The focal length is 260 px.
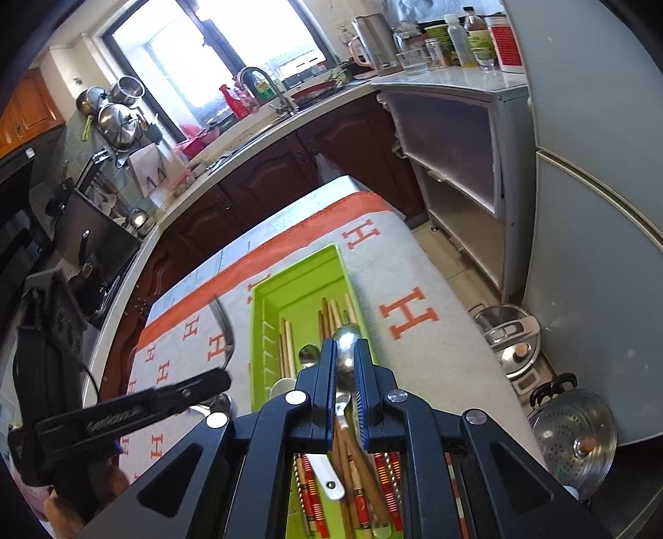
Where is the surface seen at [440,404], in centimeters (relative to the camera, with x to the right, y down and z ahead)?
(8.5, 10.5, 16.7)

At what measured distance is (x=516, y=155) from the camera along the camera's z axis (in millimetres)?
382

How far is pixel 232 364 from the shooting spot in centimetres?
30.6

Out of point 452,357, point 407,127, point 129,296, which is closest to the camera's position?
point 452,357

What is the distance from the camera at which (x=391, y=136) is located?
0.945 meters

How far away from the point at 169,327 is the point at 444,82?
81.7cm

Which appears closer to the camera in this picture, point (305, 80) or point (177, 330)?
point (177, 330)

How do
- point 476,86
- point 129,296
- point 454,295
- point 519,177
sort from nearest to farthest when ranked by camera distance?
1. point 454,295
2. point 476,86
3. point 519,177
4. point 129,296

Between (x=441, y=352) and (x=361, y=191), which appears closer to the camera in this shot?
(x=441, y=352)

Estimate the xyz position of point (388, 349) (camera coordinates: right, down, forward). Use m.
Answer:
(0.052, 0.073, 0.222)

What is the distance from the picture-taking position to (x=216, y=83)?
1.139 m

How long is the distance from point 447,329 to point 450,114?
0.564m

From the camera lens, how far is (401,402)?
0.232ft

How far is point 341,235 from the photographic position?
0.368 meters

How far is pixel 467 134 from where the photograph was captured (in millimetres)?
483

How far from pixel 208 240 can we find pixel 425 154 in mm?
962

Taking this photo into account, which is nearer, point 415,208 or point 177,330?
point 177,330

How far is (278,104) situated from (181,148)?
2.159 ft

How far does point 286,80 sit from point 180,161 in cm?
78.9

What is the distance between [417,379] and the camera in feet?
0.623

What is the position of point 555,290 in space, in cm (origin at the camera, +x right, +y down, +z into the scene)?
(52.7, 3.9, 42.5)

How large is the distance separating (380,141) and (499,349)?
891mm

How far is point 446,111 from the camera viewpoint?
19.91 inches
